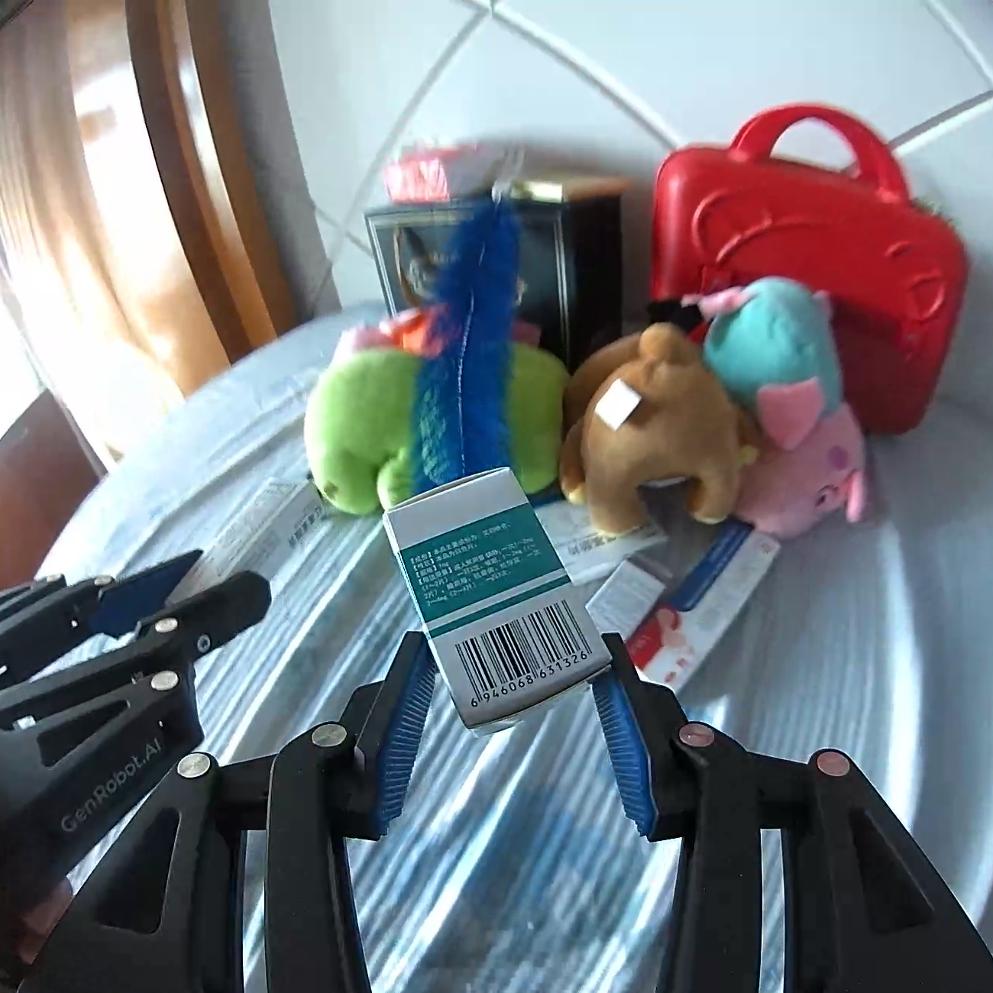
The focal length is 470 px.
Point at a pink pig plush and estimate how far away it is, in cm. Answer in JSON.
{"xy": [809, 470], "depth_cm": 26.6}
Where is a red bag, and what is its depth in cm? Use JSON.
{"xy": [741, 215], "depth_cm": 27.4}
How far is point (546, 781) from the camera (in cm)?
21.9
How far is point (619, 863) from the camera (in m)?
0.18
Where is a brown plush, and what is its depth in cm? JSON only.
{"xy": [681, 428], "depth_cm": 23.4}
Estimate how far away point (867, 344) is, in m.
0.29
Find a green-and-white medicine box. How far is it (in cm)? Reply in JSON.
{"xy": [507, 632], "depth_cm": 9.9}
